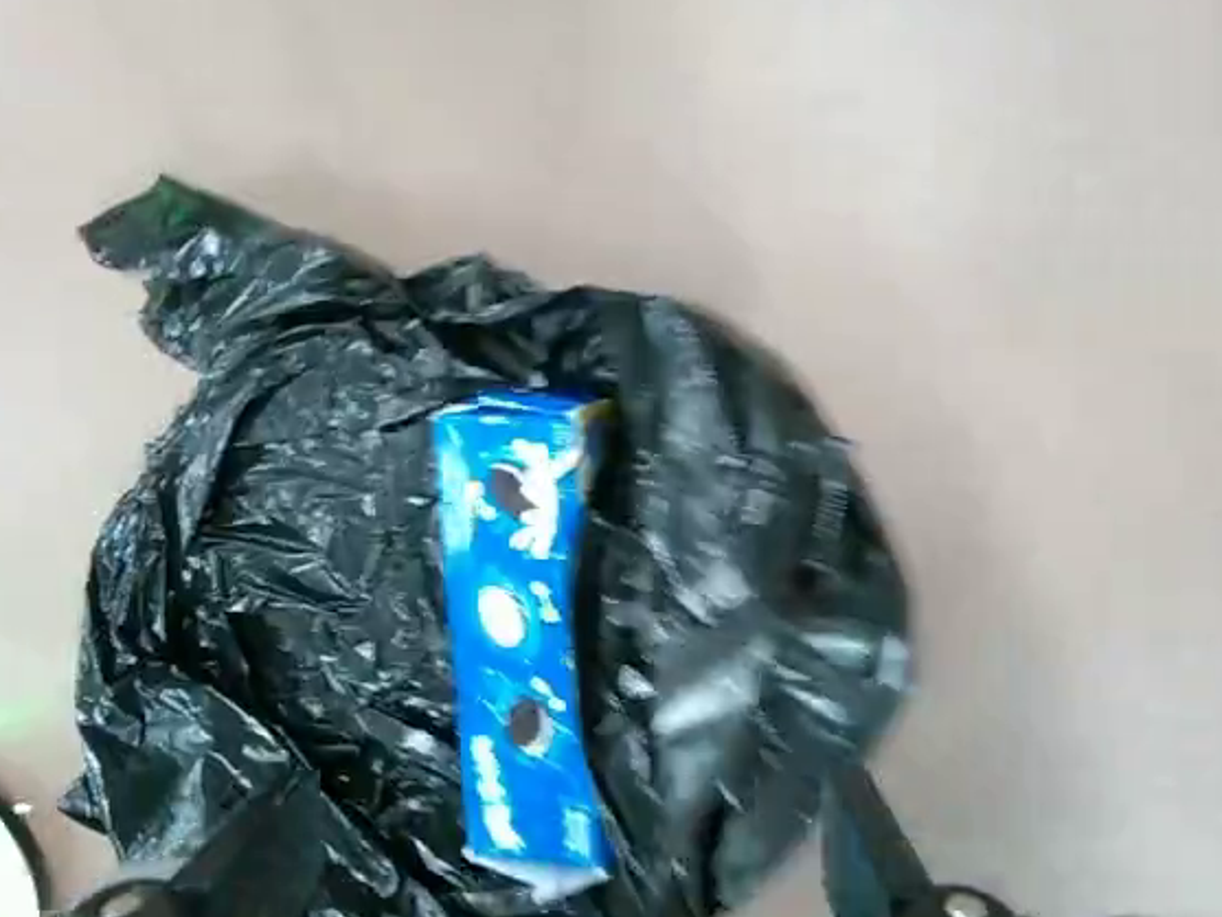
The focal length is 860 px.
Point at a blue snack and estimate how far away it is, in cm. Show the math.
Position in the image: (521, 665)
Endpoints: (517, 391), (524, 882)
Size in pixels = sqrt((524 - 517)^2 + (882 - 391)^2) = 491 px
True size: about 18.6 cm
Depth = focal length * true size / size in pixels = 860 * 18.6 / 491 = 32.6 cm
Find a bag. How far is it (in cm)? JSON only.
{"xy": [310, 621], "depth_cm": 39.6}
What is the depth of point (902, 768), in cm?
33.6
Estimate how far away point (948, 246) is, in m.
0.296
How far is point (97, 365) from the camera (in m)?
0.412
